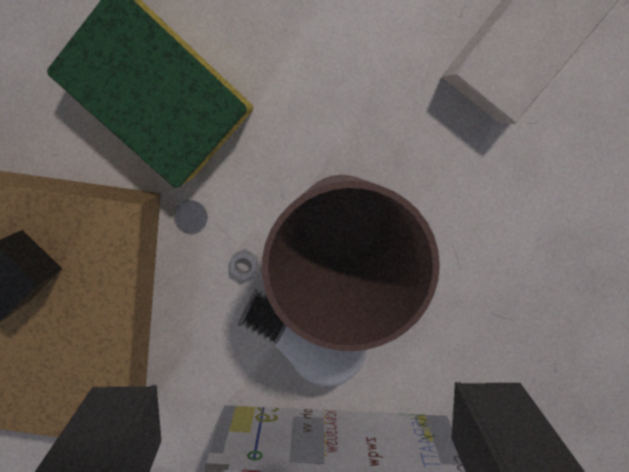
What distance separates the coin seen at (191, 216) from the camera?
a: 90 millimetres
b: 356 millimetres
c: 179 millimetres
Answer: b: 356 millimetres
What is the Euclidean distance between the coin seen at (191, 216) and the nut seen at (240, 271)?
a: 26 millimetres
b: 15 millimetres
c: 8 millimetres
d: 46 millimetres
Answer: d: 46 millimetres
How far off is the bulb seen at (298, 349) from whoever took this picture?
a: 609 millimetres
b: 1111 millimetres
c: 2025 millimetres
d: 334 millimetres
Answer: d: 334 millimetres
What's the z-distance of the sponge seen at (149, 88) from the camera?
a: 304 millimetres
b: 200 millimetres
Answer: a: 304 millimetres
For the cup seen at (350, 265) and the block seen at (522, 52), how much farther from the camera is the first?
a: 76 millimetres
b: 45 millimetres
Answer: b: 45 millimetres
